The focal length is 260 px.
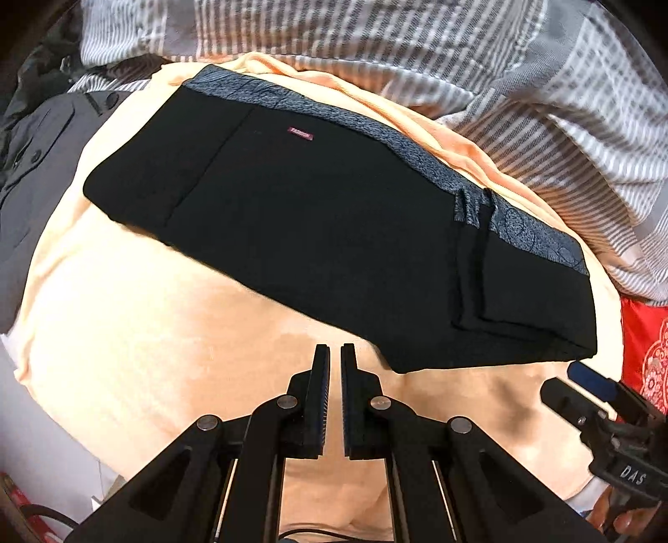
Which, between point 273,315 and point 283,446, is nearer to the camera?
point 283,446

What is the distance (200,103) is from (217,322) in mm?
200

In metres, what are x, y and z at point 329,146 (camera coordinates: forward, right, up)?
(0.197, -0.005, 0.116)

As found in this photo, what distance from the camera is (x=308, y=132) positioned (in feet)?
0.636

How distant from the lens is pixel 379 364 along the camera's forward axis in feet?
0.629

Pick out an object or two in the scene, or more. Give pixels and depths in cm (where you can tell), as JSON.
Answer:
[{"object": "grey buttoned garment", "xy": [38, 167]}, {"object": "small pink label", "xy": [300, 134], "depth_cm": 19.2}, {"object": "black pants", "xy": [313, 234], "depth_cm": 18.7}, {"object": "red patterned cloth", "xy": [645, 355]}, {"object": "peach blanket", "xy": [146, 334], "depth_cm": 15.5}, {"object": "grey-and-white striped duvet", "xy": [480, 63]}]

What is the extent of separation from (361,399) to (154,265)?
0.179 meters

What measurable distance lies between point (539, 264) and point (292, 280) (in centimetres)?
23.4

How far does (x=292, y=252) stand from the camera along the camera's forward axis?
18.3 centimetres

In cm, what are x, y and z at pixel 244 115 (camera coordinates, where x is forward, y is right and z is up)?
(18.2, -8.0, 14.9)

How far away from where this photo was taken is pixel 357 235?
195mm

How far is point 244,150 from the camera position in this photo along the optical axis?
0.178 m

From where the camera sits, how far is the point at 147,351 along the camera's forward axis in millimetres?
153

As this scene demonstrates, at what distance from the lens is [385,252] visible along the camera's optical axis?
19.9 cm

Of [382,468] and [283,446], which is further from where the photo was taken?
[382,468]

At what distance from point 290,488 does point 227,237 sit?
20.2 centimetres

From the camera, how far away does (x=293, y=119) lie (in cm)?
19.3

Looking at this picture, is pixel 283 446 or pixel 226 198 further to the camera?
pixel 226 198
